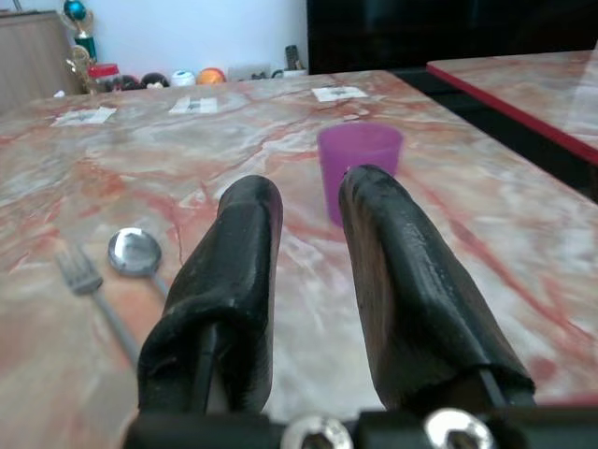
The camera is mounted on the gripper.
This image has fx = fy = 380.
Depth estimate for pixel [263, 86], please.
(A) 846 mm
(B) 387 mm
A

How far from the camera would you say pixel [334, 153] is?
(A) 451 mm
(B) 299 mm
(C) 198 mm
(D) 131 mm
B

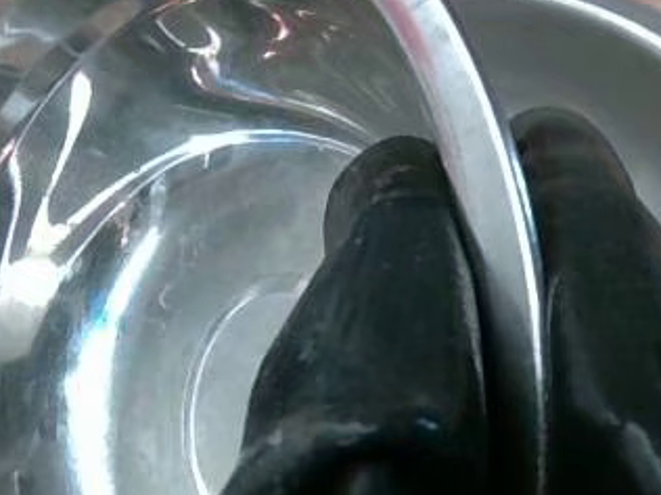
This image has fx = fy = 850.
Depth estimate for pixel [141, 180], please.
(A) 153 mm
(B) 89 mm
A

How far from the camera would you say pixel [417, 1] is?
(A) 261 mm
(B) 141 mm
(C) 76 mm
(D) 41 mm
C

